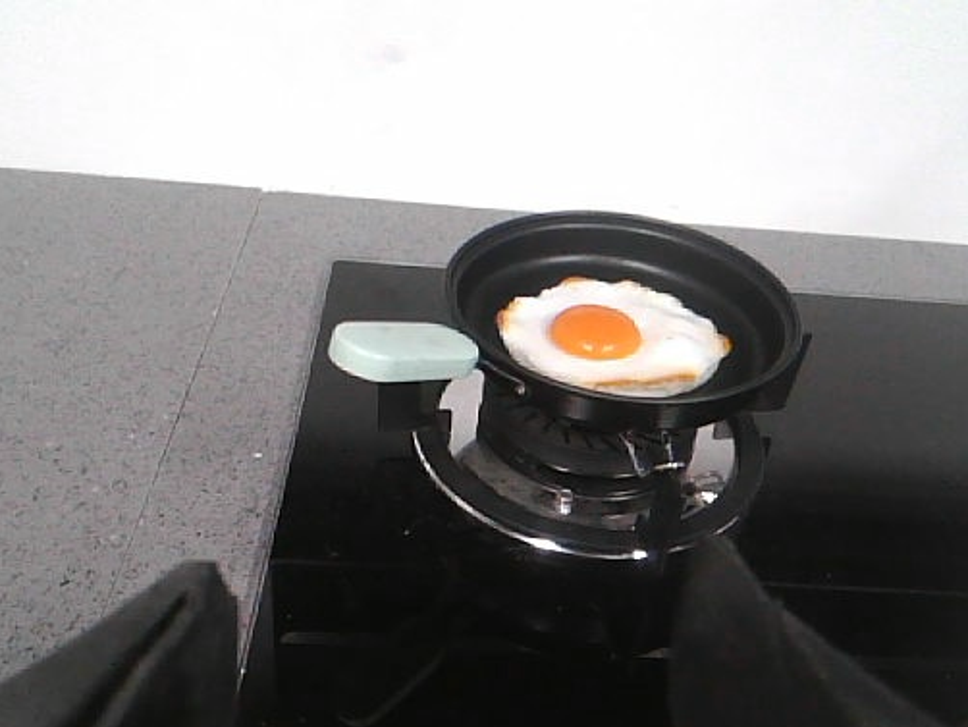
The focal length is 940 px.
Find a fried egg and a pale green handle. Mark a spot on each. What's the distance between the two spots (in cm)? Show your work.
Fried egg: pixel (621, 338), depth ≈ 43.0 cm
Pale green handle: pixel (382, 351), depth ≈ 33.7 cm
Offset across the image ≈ 10.0 cm
Depth offset = 43.0 - 33.7 = 9.3 cm
Distance = sqrt(offset across the image^2 + depth offset^2) = sqrt(10.0^2 + 9.3^2) = 13.7 cm
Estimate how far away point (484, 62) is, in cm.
63.1
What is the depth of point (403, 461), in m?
0.464
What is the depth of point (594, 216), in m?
0.500
